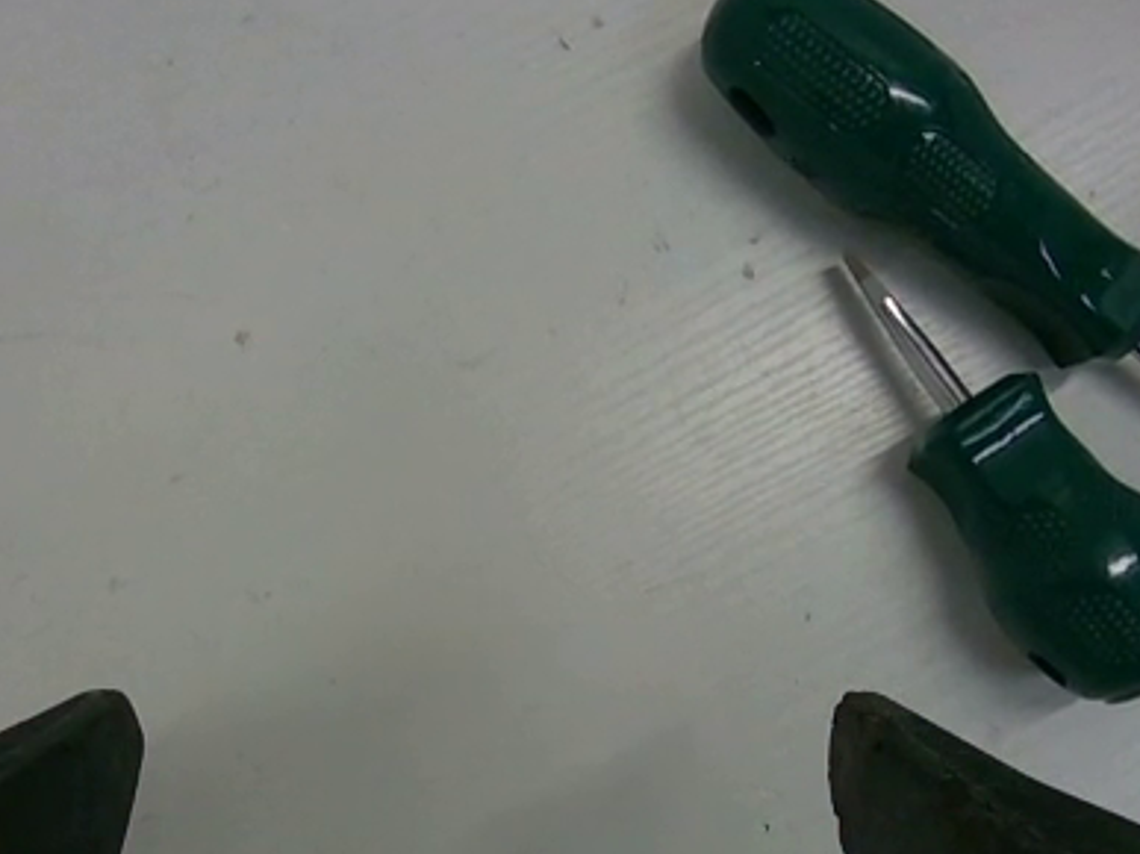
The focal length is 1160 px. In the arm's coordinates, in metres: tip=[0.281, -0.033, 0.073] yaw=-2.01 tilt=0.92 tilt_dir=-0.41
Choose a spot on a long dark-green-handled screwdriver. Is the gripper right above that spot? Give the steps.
Long dark-green-handled screwdriver: pixel (817, 63)
Spot straight below the gripper: (506, 690)
Error right in the image: about 0.055 m
Error up in the image: about 0.109 m
Image right, in the arm's axes = (cos(yaw), sin(yaw)) = (cos(-2.01), sin(-2.01)) = (-0.425, -0.905)
Image up, in the arm's axes = (-sin(yaw), cos(yaw)) = (0.905, -0.425)
Move = error right * image right + error up * image up = 0.055 * (-0.425, -0.905) + 0.109 * (0.905, -0.425) = (0.075, -0.096) m
Target = tip + move = (0.281, -0.033) + (0.075, -0.096) = (0.356, -0.129) m
Distance to move = sqrt(0.075^2 + (-0.096)^2) = 0.122 m
Lined up (within 0.02 m)? 0.122 >= 0.02, so no
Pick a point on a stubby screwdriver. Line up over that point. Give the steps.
Stubby screwdriver: pixel (1097, 590)
Spot straight below the gripper: (506, 690)
Error right in the image: about 0.102 m
Error up in the image: about 0.018 m
Image right, in the arm's axes = (cos(yaw), sin(yaw)) = (cos(-2.01), sin(-2.01)) = (-0.425, -0.905)
Image up, in the arm's axes = (-sin(yaw), cos(yaw)) = (0.905, -0.425)
Move = error right * image right + error up * image up = 0.102 * (-0.425, -0.905) + 0.018 * (0.905, -0.425) = (-0.027, -0.100) m
Target = tip + move = (0.281, -0.033) + (-0.027, -0.100) = (0.254, -0.133) m
Distance to move = sqrt((-0.027)^2 + (-0.100)^2) = 0.104 m
Lined up already (within 0.02 m)? 0.104 >= 0.02, so no
